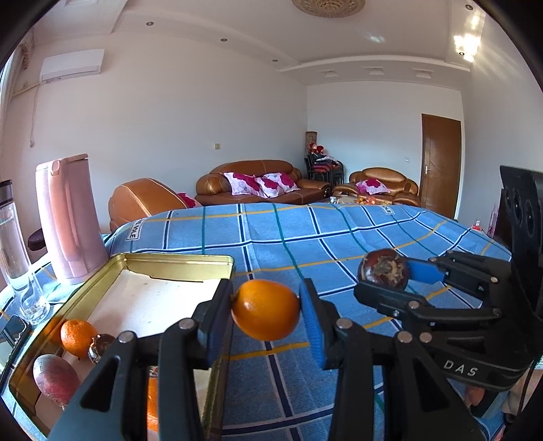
(1) Could you estimate how far the orange near (x=266, y=309) is from the camera? A rough figure will do. Reply in plain English.
Solution: Depth: 10 centimetres.
(2) Determine whether the checked counter near (x=339, y=237) is positioned farther from the camera than the gold tin near (x=176, y=260). Answer yes or no.
Solution: yes
(3) What depth would a depth sensor at the camera report for the spot at (x=136, y=152)? A rough figure will do. Reply in plain English.
Solution: Roughly 192 centimetres.
